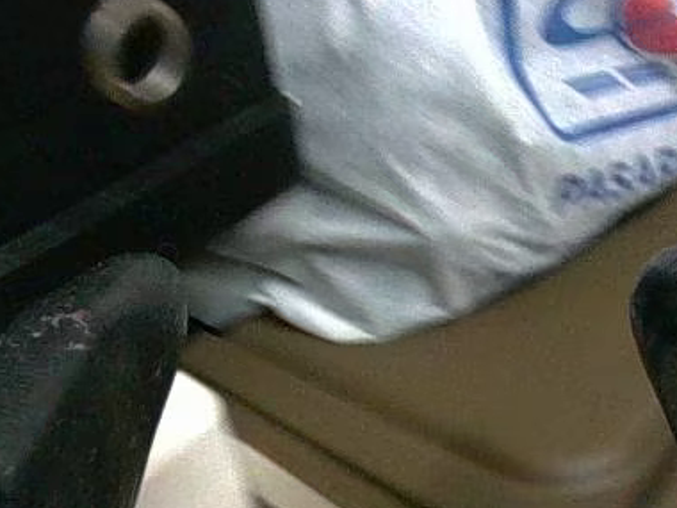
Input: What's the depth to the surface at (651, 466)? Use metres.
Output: About 0.212 metres.
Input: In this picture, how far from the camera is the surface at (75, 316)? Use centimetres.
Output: About 7.3 centimetres.
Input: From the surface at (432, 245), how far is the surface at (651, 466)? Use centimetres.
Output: About 10.8 centimetres.
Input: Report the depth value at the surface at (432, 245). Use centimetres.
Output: About 27.5 centimetres.
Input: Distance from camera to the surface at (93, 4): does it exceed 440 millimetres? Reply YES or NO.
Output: NO.
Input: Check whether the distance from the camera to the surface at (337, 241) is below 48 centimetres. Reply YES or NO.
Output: YES.
